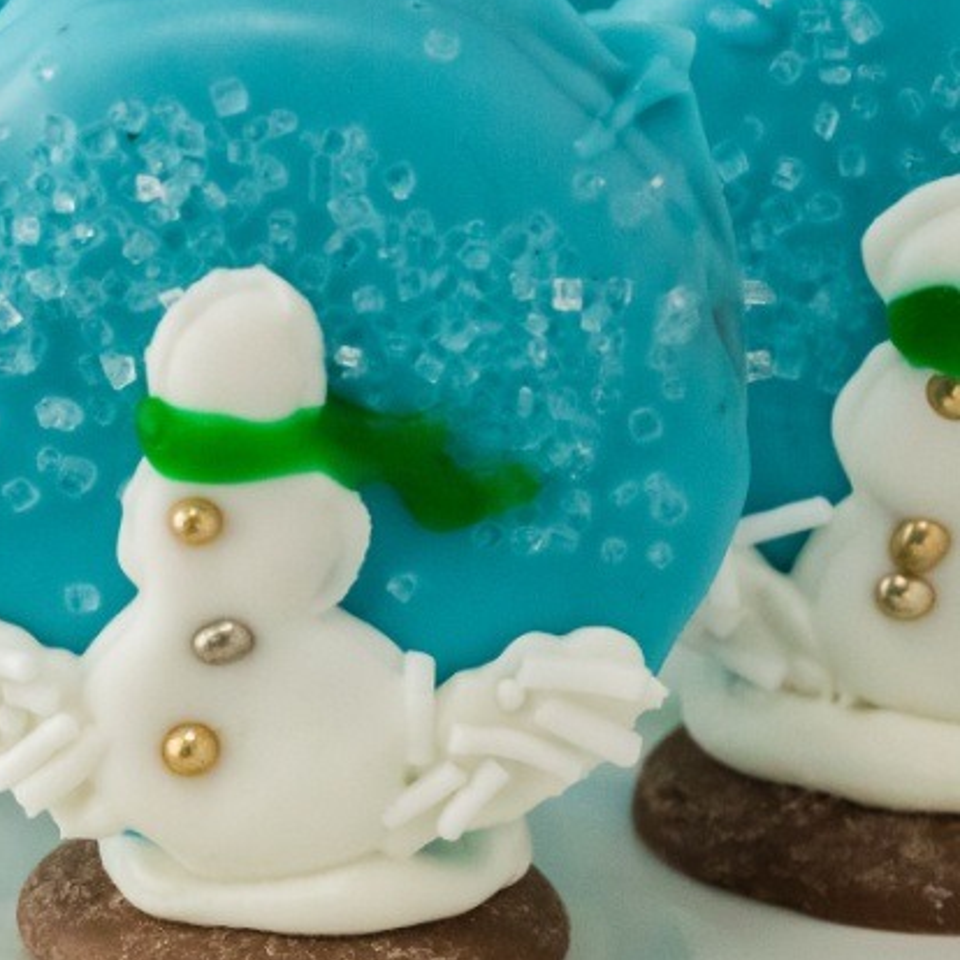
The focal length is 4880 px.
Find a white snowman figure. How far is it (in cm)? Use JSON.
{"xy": [263, 685], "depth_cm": 26.0}
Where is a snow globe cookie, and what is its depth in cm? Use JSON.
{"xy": [293, 434], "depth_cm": 25.6}
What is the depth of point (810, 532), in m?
0.284
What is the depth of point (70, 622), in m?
0.261
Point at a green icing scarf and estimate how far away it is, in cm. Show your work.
Position in the image: (335, 455)
Endpoints: (140, 427), (539, 488)
Size in pixels = √((539 − 140)² + (488 − 427)²) = 404 px
Real size ≈ 2.1 cm
Depth = focal length × real size ÷ size in pixels = 4880 × 2.1 ÷ 404 = 25.4 cm
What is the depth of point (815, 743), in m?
0.282
